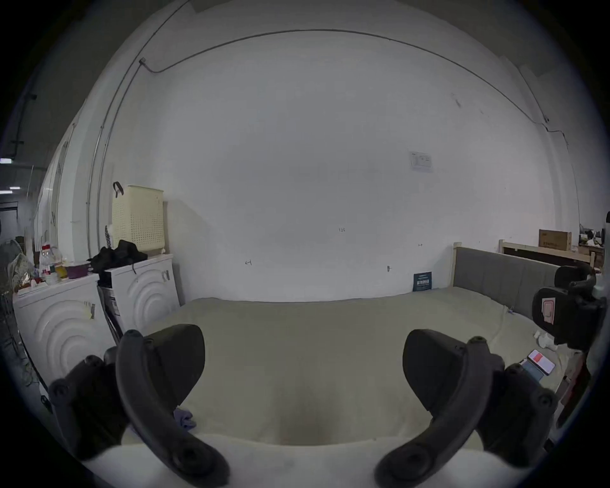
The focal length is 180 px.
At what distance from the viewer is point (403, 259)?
119.3cm

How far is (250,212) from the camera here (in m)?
1.188

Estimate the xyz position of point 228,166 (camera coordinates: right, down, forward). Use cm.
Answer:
(-55.6, -56.8, 115.9)

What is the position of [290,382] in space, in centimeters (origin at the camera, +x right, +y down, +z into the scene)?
(-4.7, 43.9, 46.7)

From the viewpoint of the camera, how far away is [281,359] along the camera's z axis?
1.922 feet

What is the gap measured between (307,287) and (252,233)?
529 mm

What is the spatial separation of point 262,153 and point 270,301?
1055 mm

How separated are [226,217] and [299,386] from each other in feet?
3.671

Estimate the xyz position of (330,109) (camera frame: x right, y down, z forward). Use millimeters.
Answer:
(189, -1019, 1099)

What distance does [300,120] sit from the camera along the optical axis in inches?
43.85

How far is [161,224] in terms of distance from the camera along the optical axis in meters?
1.101

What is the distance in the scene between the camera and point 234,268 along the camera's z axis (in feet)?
4.014

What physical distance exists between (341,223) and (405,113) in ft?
3.661

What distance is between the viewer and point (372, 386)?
414mm

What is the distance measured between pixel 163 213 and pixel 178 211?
7.16 inches

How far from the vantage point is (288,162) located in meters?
1.150

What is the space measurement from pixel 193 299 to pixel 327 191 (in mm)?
1341

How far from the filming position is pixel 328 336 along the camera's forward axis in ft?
2.413
